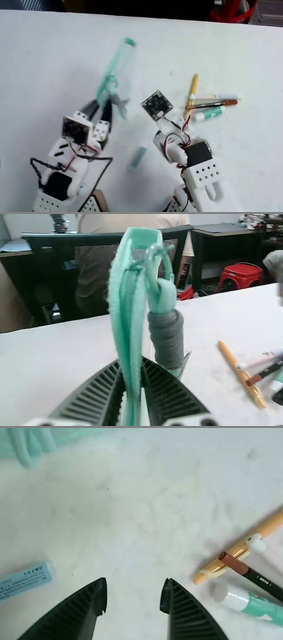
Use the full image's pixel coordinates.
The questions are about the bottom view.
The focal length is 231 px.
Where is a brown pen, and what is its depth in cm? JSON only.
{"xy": [255, 577], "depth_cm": 20.0}
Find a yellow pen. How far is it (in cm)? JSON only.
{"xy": [242, 548], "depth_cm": 21.0}
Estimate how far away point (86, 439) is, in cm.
20.5
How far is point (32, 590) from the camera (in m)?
0.19
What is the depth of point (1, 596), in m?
0.18
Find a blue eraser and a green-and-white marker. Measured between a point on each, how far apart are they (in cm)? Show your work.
Blue eraser: at (11, 584), depth ~ 17.6 cm
Green-and-white marker: at (255, 607), depth ~ 19.6 cm
Gap across the image ~ 19.7 cm
Depth gap = 19.6 - 17.6 = 2.0 cm
Straight-line distance = sqrt(gap across the image**2 + depth gap**2) = sqrt(19.7**2 + 2.0**2) = 19.8 cm
